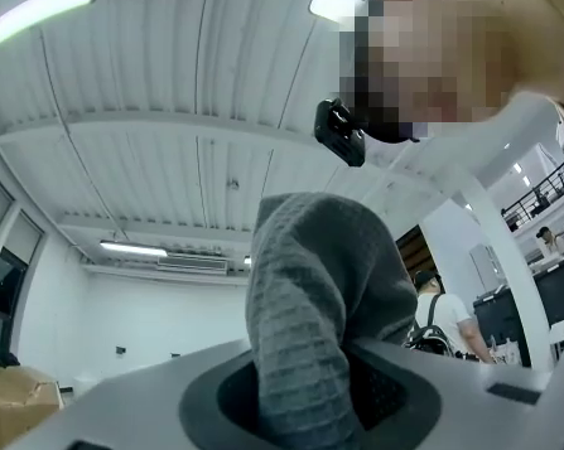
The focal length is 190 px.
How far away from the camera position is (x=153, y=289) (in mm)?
3413

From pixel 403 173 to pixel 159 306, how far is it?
4586mm

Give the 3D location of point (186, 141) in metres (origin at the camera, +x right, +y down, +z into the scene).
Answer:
(-0.916, -0.795, 1.679)

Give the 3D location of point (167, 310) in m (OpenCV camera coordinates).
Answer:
(-2.297, 1.634, 3.278)

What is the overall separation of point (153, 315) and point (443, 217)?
5709 mm

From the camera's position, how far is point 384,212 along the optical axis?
8.654 feet

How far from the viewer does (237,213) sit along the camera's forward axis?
2.589 m

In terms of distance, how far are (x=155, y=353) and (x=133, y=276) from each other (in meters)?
1.618

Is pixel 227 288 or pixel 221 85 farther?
pixel 227 288

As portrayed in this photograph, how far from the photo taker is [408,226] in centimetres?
249.2

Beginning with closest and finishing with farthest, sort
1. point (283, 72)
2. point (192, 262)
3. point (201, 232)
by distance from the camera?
1. point (283, 72)
2. point (201, 232)
3. point (192, 262)

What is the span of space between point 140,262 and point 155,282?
1.677 feet

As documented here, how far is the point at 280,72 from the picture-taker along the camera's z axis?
1244 mm

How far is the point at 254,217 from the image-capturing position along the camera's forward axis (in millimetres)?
2670

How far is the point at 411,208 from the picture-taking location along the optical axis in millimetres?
2315

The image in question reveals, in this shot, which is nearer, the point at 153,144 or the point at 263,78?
the point at 263,78

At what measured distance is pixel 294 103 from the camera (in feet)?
4.750

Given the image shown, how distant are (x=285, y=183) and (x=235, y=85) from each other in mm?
1138

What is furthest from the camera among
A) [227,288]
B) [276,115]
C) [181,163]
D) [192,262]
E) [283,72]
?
[227,288]

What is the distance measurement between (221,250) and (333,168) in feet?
7.876

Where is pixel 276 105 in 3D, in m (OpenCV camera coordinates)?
(-0.058, -0.993, 1.458)

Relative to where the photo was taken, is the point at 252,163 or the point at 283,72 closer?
the point at 283,72

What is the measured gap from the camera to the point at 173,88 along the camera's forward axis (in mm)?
1270
